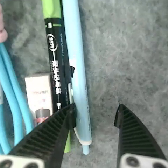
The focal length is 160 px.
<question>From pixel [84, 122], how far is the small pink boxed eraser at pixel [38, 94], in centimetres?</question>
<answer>4.0 cm</answer>
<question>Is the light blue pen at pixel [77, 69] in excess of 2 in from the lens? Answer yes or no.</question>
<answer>Yes</answer>
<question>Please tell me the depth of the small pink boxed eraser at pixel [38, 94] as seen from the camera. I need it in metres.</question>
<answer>0.106 m</answer>
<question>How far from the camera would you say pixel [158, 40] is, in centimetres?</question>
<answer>11.9 cm</answer>
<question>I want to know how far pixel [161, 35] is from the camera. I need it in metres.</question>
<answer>0.119 m</answer>
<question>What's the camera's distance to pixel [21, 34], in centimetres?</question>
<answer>11.1 cm</answer>
